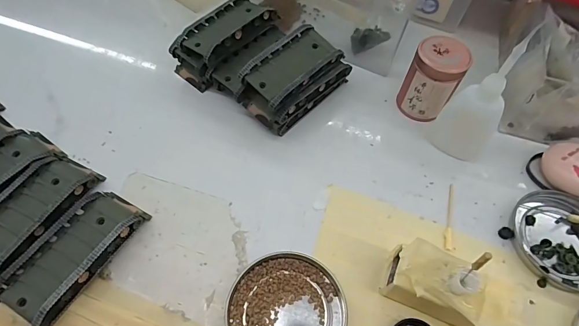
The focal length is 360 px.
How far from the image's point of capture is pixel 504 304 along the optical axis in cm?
22.5

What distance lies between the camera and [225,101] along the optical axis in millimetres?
351

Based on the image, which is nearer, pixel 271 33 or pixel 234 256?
pixel 234 256

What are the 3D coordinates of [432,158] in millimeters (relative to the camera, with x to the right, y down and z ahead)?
(127, -4, 321)

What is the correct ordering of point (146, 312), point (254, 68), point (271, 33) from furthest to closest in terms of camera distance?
point (271, 33) → point (254, 68) → point (146, 312)

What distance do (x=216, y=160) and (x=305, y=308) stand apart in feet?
0.47

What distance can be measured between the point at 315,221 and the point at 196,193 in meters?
0.10

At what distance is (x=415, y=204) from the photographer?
0.30 m

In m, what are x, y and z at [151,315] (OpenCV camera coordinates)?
(-0.093, 0.103, 0.244)

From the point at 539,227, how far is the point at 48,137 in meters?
0.42

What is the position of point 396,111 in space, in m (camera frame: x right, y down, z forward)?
(0.103, -0.050, 0.348)

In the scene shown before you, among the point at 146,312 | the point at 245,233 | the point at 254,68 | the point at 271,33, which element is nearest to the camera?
the point at 146,312

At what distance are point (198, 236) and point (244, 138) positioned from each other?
0.322 feet

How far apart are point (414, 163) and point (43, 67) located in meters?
0.39

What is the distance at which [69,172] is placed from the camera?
28.9 centimetres

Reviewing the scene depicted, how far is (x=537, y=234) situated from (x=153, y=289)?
294mm

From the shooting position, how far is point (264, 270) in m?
0.26

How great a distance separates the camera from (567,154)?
11.80 inches

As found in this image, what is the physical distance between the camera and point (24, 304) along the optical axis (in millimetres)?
230

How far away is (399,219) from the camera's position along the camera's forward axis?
28.9 cm

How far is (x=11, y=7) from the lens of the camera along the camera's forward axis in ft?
1.86

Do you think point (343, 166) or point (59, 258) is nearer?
point (59, 258)

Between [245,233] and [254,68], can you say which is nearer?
[245,233]
